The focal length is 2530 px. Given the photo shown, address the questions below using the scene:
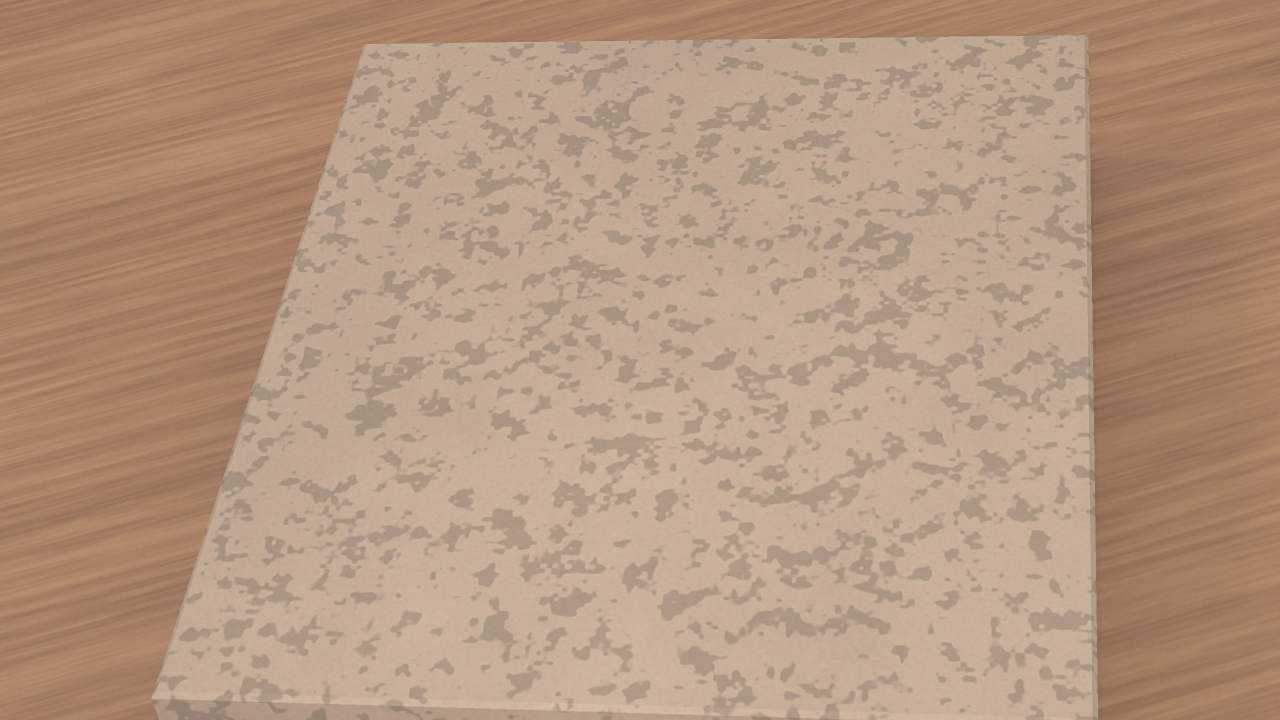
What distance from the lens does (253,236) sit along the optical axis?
1.666 ft

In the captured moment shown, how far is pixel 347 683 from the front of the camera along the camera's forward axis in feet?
1.25

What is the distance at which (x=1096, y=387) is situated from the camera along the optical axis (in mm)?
453

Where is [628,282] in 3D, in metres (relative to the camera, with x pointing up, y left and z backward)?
(0.014, 0.002, -0.441)

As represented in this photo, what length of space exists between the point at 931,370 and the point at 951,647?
59 millimetres

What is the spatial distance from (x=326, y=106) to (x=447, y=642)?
184 millimetres

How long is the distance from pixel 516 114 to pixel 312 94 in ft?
0.26

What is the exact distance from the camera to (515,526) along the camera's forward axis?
0.40m

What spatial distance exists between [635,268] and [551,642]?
0.09 meters

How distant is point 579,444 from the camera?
0.41 meters

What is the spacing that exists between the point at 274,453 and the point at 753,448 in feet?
0.26

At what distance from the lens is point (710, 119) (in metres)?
0.47

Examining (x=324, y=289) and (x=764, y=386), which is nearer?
(x=764, y=386)

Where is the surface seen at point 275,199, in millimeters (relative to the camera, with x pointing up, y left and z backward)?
(33, 74, -516)

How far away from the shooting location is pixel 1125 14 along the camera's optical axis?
0.53m

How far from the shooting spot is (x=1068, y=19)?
532 mm

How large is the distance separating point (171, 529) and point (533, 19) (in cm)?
15.8

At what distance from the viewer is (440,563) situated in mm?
397

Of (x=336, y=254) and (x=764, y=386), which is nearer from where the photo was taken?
(x=764, y=386)

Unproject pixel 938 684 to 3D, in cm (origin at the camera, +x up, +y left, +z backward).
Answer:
(-4.7, -4.4, -36.9)
